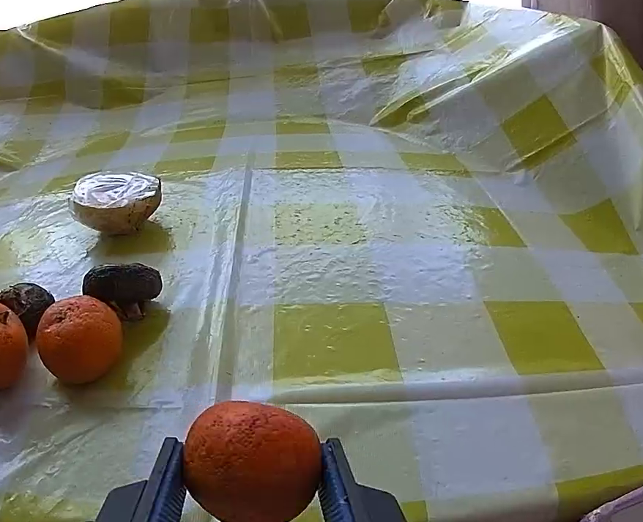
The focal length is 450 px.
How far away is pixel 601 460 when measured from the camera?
0.510 ft

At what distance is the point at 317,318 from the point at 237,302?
43 millimetres

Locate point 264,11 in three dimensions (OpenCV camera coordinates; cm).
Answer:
(-6.5, -35.9, 57.0)

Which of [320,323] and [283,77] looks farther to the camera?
[283,77]

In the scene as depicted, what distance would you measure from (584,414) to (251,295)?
0.590ft

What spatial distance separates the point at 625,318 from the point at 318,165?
0.884ft

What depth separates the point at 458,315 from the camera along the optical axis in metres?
0.23

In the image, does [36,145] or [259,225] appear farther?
[36,145]

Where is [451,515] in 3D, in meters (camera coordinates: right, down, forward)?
(0.050, 0.088, 0.140)

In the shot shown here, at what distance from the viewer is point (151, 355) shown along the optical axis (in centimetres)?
19.9

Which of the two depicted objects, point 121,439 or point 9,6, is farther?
point 9,6

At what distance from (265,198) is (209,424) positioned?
0.24 m

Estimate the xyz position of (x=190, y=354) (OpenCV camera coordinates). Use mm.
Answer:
(-61, 43, 201)

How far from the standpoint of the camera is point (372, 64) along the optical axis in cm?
54.4

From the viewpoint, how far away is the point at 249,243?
0.917 ft

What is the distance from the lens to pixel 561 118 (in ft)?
1.17

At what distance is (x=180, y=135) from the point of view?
18.78 inches

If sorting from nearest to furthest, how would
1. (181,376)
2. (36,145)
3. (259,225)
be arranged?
(181,376) < (259,225) < (36,145)

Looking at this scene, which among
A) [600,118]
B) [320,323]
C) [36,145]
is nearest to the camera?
[320,323]

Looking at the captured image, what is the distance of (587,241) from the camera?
0.30 meters

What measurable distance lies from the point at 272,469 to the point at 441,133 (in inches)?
16.24

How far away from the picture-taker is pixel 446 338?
0.702 feet

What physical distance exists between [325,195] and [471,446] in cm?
22.0
